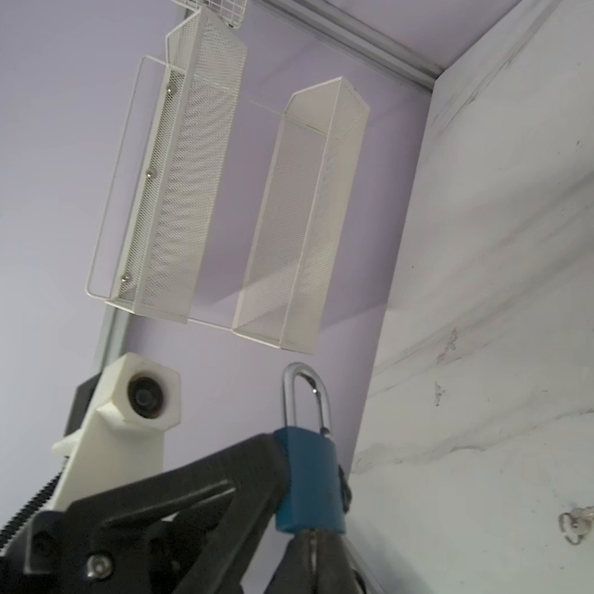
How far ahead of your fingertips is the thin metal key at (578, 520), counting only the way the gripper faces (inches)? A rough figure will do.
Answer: 5
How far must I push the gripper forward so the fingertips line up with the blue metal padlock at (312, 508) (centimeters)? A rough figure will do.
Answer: 1
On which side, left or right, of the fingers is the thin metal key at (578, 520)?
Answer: right
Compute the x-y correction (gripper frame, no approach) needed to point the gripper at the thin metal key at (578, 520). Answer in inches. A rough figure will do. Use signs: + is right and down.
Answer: (8, 6)
